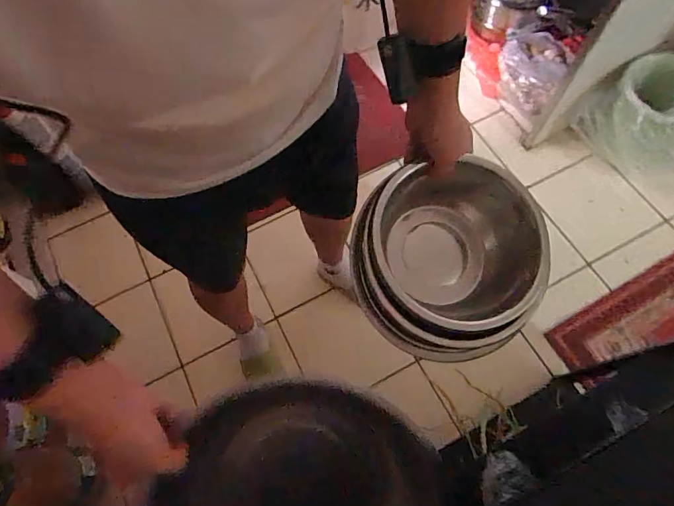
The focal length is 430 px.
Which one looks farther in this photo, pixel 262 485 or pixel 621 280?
pixel 621 280

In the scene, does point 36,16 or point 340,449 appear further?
point 340,449

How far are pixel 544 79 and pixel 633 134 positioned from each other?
33.2 cm

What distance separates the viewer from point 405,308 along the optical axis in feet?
1.791

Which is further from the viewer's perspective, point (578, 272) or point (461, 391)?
point (578, 272)

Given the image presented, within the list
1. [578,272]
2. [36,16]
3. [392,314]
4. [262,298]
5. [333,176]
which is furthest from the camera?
[578,272]

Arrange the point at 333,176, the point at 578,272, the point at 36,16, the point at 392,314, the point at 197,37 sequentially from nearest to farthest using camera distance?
the point at 36,16, the point at 197,37, the point at 392,314, the point at 333,176, the point at 578,272

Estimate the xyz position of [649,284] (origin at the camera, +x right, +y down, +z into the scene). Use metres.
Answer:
(0.954, 0.096, 1.357)

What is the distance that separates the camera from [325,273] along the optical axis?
1.256 metres

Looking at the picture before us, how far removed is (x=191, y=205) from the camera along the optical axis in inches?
28.00

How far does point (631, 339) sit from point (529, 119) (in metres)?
0.757

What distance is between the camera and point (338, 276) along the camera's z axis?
122.8 cm

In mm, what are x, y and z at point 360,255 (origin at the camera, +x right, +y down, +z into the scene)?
(31, 4, 576)

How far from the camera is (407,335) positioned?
578 mm

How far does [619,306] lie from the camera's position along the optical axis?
1356 millimetres

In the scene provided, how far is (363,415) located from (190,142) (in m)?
0.415

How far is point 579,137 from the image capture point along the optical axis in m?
1.392

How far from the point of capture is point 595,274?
1.455 metres

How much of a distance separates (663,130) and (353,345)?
111.9cm

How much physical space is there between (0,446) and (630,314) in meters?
1.654

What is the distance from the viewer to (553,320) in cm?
140.2

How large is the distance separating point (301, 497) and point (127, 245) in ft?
3.442

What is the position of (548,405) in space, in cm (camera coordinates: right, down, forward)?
(52.2, 37.8, 109.0)
